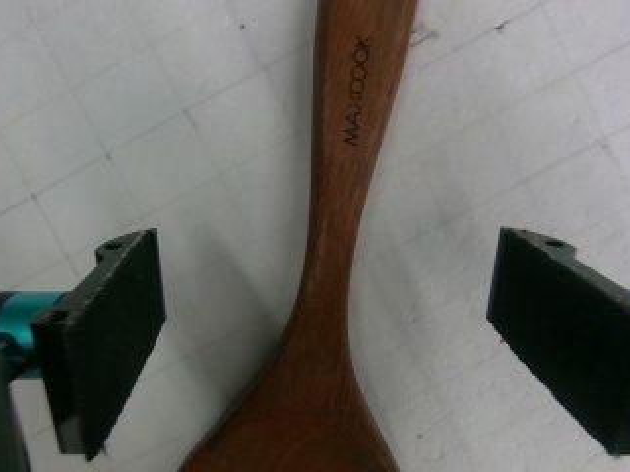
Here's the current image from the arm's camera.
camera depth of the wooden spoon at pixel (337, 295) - 0.102 m
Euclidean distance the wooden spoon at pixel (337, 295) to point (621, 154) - 0.085 m
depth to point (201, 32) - 0.109 m
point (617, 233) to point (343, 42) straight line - 0.089 m
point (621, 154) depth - 0.119 m
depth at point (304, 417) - 0.103 m
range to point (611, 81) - 0.117 m
